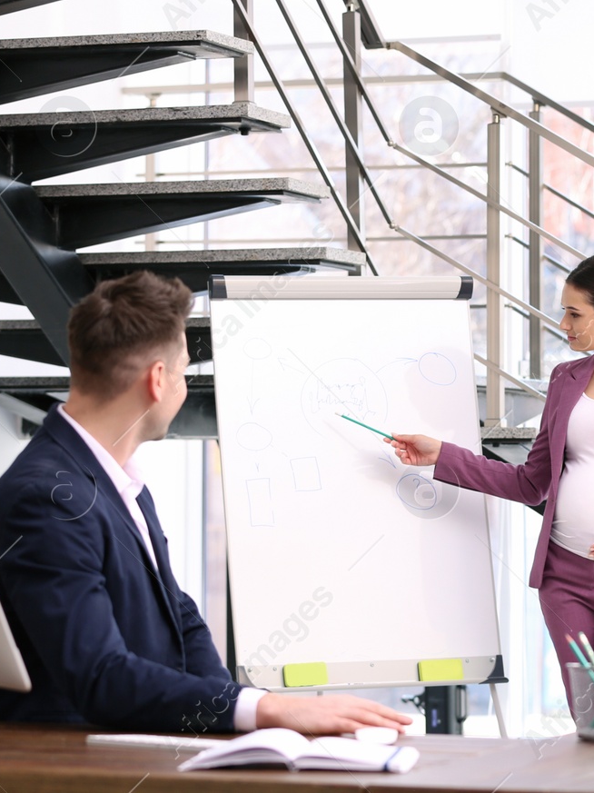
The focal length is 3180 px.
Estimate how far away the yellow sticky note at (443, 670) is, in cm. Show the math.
Opposite edges: (417, 671), (463, 669)
Actual size ≈ 11.3 cm
Size in the image = √((463 − 417)² + (671 − 669)²) = 46 px
Depth = focal length × actual size / size in the image = 3180 × 11.3 / 46 = 781.2 cm
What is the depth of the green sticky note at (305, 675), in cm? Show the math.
Opposite edges: (283, 675), (328, 672)
Actual size ≈ 11.0 cm
Size in the image = √((328 − 283)² + (675 − 672)²) = 45 px
Depth = focal length × actual size / size in the image = 3180 × 11.0 / 45 = 777.3 cm
